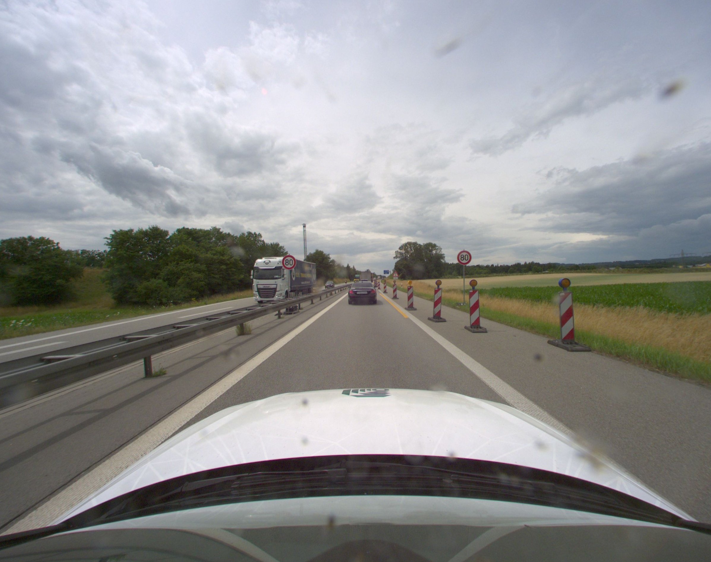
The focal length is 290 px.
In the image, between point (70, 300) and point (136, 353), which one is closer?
point (136, 353)

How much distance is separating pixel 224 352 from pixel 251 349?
27.1 inches

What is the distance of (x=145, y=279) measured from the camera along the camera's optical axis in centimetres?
5432

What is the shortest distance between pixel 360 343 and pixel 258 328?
5.34 meters

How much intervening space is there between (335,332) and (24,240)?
246 feet

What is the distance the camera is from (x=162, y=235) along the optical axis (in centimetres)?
5950

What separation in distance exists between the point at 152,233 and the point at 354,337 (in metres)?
66.1

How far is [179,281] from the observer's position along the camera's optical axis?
50425mm

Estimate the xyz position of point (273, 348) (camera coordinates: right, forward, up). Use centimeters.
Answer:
(-181, 651, -150)

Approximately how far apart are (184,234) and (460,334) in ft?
237

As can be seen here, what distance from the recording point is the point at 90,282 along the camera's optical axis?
6483cm

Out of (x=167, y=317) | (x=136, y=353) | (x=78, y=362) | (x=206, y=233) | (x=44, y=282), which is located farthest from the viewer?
(x=206, y=233)

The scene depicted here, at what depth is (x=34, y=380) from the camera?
3.25m

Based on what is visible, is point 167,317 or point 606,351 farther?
point 167,317

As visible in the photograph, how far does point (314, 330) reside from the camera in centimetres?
883

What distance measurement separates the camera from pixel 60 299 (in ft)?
182

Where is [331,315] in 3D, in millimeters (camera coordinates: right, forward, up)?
(-996, 12545, -1495)

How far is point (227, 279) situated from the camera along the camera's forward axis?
211 ft

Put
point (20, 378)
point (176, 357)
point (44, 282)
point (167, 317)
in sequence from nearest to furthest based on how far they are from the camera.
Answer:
point (20, 378), point (176, 357), point (167, 317), point (44, 282)

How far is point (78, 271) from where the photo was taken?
184 ft

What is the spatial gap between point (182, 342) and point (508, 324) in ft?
29.8

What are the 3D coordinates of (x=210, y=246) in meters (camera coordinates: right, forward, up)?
(-32.39, 65.20, 7.49)

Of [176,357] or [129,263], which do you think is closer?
[176,357]
